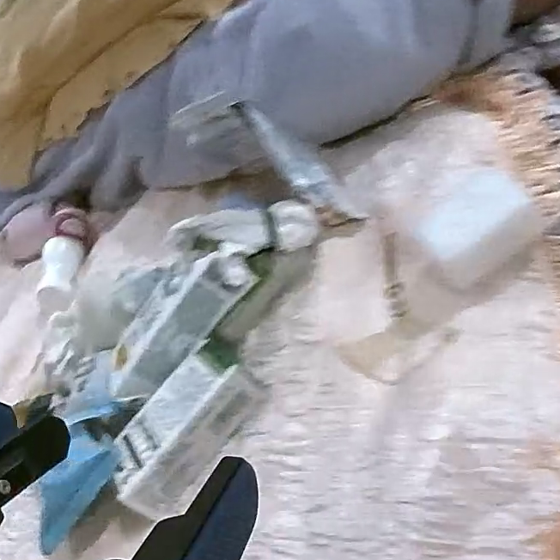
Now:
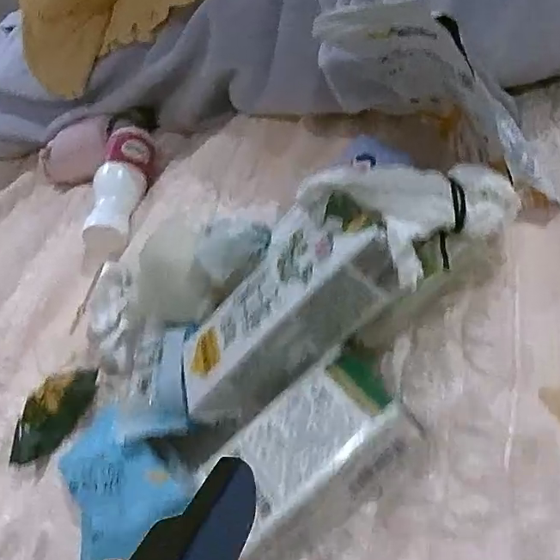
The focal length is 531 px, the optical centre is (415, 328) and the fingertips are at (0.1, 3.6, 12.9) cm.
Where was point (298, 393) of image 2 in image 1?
[178, 372]
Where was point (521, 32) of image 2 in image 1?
[324, 99]
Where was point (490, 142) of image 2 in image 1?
[290, 183]
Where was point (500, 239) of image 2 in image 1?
[315, 250]
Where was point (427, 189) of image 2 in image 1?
[250, 220]
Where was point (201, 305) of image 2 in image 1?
[121, 331]
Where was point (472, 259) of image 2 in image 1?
[297, 268]
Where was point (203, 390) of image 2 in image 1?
[119, 381]
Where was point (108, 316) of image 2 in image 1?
[58, 350]
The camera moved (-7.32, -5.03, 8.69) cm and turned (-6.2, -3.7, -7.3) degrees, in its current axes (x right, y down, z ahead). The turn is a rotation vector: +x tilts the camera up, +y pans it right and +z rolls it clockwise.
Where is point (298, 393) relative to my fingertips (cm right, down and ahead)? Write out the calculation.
Match in image 1: (178, 372)
Lens distortion: large, but it mostly cancels out here
Corrected for the turn = (178, 372) rotated by (6.2, 3.7, 7.3) degrees = (218, 287)
Shift in y = 287 − 393 = -106 px
Pixels from centre = 287 − 328 = -41 px
Depth = (focal length × move down − pixels from centre × move ahead) ÷ shift = (531 × (-5.03) − (-41) × 8.69) ÷ (-106) = (-2670.93 − (-356.29)) ÷ (-106) = -2314.64 ÷ (-106) = 21.8 cm
Right of the camera ≈ -4.9 cm
Down from the camera ≈ 2.8 cm
From the fingertips = (right, down, depth) − fingertips = (-4.9, 2.8, 21.8) − (0.1, 3.6, 12.9) = (-5.0, -0.8, 8.9) cm
Between the fingers? no
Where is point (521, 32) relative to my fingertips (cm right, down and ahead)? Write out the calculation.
Match in image 1: (324, 99)
Lens distortion: too large to triangulate
Depth by eye ≈ 23.8 cm
Right of the camera ≈ 5.4 cm
Down from the camera ≈ -15.2 cm
From the fingertips = (right, down, depth) − fingertips = (5.4, -15.2, 23.8) − (0.1, 3.6, 12.9) = (5.3, -18.8, 10.9) cm
Between the fingers? no
